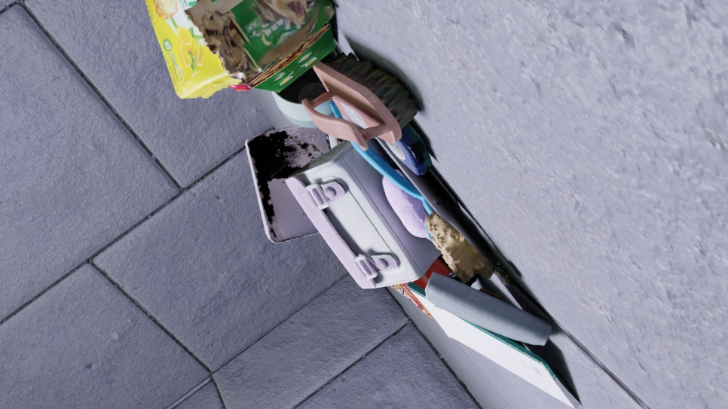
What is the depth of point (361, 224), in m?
0.892
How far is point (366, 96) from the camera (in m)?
0.603
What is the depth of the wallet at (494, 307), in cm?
73.3
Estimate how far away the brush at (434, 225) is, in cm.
75.0
